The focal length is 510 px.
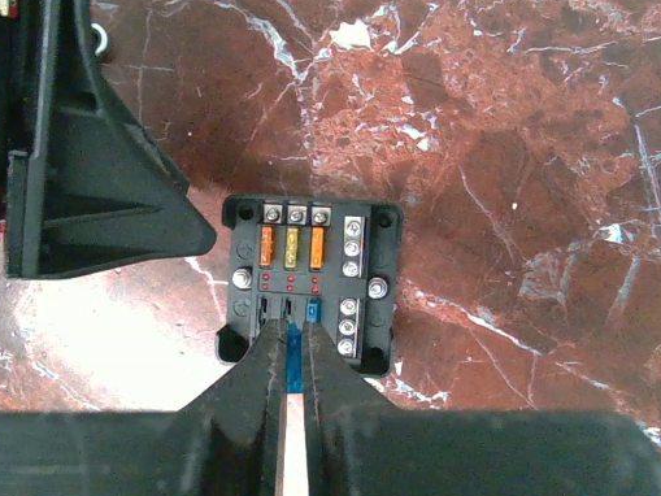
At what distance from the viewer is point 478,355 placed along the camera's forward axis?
0.272 metres

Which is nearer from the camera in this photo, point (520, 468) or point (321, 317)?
point (520, 468)

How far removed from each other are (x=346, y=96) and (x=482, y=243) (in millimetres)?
106

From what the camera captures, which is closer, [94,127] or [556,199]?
[94,127]

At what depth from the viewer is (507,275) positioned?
0.890 feet

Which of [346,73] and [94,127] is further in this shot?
[346,73]

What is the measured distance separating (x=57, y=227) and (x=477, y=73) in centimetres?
21.5

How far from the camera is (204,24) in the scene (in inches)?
11.06

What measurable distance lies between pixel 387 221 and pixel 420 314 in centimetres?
5.5

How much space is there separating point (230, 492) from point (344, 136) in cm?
24.6

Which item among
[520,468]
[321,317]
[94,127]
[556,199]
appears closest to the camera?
[520,468]

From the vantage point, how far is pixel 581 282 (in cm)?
26.9

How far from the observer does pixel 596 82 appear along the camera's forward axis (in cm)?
26.9

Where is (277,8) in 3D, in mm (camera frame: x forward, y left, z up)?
(279, 29, 129)

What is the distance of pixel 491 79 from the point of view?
27.2 cm

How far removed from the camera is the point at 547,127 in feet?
0.888

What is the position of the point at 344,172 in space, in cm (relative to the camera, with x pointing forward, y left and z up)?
(27.6, -0.7, 4.0)

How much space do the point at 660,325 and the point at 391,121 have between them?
173 mm

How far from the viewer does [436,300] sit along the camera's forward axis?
273 millimetres

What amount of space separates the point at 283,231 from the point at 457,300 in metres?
0.099

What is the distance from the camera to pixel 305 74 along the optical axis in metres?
0.278

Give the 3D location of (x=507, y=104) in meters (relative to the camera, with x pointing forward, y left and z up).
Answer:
(0.272, -0.091, 0.074)

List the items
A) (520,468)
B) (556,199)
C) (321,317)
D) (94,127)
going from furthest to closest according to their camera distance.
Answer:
1. (556,199)
2. (321,317)
3. (94,127)
4. (520,468)
